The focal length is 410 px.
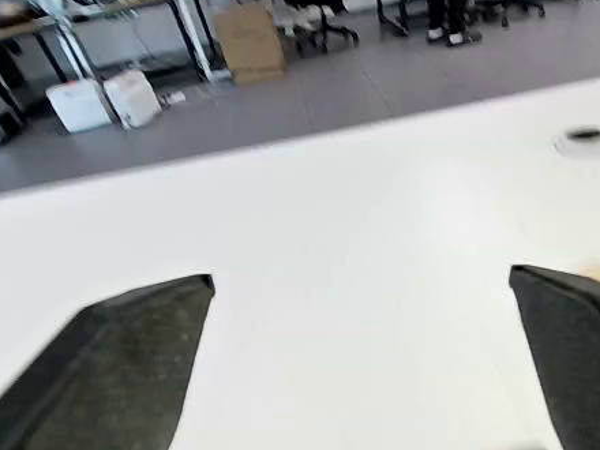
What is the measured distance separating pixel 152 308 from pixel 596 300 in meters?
0.076

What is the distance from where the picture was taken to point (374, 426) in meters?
0.192

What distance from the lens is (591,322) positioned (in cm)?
6.2

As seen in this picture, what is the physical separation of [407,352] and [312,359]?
2.14 inches

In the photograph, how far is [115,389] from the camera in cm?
6.4

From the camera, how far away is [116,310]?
0.070 m

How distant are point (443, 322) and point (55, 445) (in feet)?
0.717

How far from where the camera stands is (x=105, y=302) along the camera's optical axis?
2.86 inches

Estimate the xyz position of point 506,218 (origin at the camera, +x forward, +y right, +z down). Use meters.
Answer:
(0.303, 0.156, -0.005)

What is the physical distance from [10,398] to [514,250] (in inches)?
11.30

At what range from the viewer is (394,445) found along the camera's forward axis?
0.181 m

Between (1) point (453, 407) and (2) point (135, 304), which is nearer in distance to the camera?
(2) point (135, 304)

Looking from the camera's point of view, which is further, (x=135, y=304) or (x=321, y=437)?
(x=321, y=437)

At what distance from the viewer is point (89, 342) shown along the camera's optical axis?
62mm

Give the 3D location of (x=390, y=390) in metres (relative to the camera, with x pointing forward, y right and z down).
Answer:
(0.206, 0.047, 0.087)

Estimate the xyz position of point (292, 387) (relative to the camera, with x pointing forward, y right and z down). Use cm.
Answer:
(22.1, -0.4, 9.0)

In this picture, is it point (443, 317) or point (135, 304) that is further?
point (443, 317)

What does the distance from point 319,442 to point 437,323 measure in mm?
96

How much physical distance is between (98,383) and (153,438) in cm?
1.7

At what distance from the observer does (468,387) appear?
0.196 meters

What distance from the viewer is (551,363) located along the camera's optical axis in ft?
0.242
